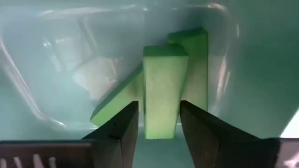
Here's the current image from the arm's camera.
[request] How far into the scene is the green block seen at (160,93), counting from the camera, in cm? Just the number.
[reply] 10
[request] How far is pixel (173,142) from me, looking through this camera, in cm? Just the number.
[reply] 15
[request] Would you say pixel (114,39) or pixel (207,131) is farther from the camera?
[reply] pixel (114,39)
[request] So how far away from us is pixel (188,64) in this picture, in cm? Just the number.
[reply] 11
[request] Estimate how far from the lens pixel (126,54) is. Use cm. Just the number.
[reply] 12
